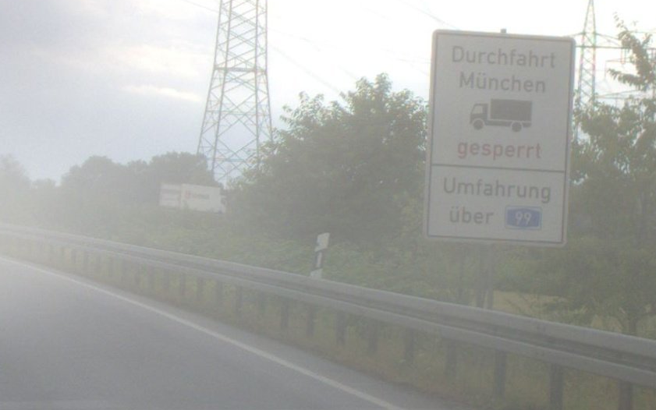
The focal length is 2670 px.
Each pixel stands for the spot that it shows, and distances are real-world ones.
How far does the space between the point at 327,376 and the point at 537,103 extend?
592 cm

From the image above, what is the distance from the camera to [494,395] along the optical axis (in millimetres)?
23012

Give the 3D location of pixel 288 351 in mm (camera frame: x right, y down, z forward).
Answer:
(-434, 1580, 29127)

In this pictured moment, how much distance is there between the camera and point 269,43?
29512 millimetres

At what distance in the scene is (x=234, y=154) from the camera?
29.6 meters

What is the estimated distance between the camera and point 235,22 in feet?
97.0

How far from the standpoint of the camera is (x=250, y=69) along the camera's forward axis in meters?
29.4

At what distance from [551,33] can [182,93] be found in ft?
13.7

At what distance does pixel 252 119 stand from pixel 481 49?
263 cm

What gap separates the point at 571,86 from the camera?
97.3 ft

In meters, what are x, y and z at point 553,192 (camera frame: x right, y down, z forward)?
(2.47, -0.14, 29.61)

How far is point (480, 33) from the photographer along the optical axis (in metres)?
29.6

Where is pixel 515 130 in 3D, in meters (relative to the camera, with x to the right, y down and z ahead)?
(2.06, -0.81, 29.56)

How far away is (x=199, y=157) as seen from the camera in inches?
1161

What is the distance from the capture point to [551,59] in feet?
97.2
